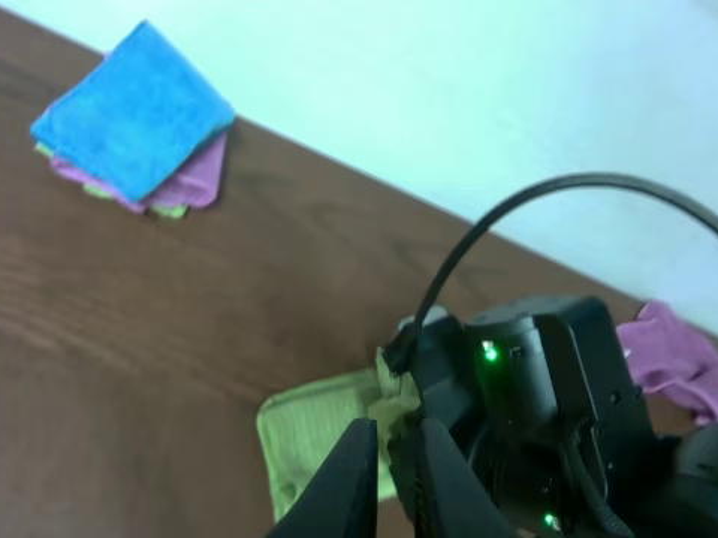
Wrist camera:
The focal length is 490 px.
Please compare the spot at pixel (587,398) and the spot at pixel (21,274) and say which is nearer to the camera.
the spot at pixel (587,398)
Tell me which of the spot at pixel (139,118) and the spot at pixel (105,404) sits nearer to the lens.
the spot at pixel (105,404)
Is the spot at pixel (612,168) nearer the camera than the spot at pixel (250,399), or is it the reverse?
the spot at pixel (250,399)
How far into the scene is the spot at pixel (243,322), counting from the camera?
46.5 cm
